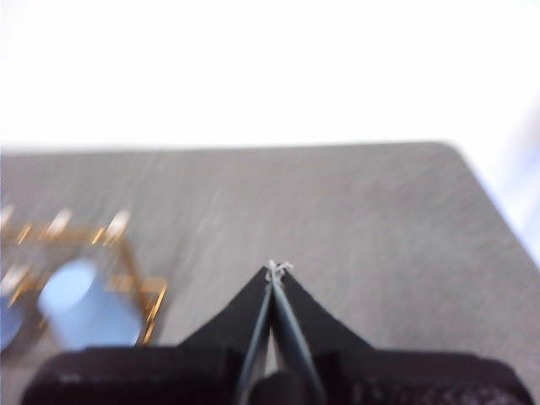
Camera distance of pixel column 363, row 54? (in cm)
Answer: 77.2 cm.
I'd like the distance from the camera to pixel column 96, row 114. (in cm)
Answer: 83.7 cm.
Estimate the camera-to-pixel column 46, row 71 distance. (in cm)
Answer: 77.2 cm.
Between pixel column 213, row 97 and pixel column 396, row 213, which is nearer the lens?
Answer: Pixel column 396, row 213.
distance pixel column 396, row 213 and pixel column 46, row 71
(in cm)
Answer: 74.8 cm.
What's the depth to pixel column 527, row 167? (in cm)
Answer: 94.3 cm.
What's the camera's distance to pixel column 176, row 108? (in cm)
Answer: 83.4 cm.
